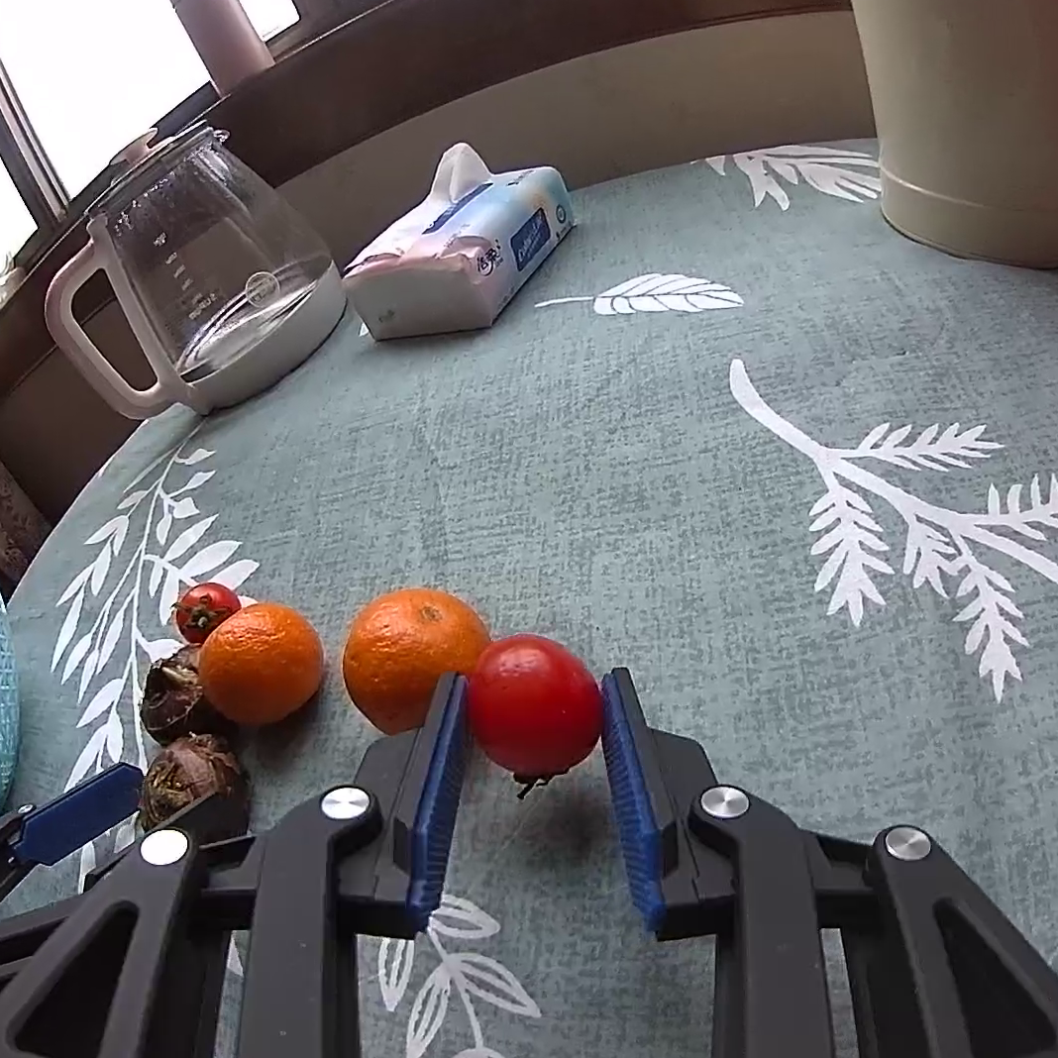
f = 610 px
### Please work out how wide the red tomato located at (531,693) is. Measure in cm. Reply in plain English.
Width-wise, the red tomato located at (531,693) comes in at 2.6 cm.

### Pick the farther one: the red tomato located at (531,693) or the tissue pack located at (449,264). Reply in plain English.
Of the red tomato located at (531,693) and the tissue pack located at (449,264), the one farther from the camera is the tissue pack.

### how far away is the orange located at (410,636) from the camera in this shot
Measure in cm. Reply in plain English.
In camera coordinates, the orange located at (410,636) has a depth of 13.8 cm.

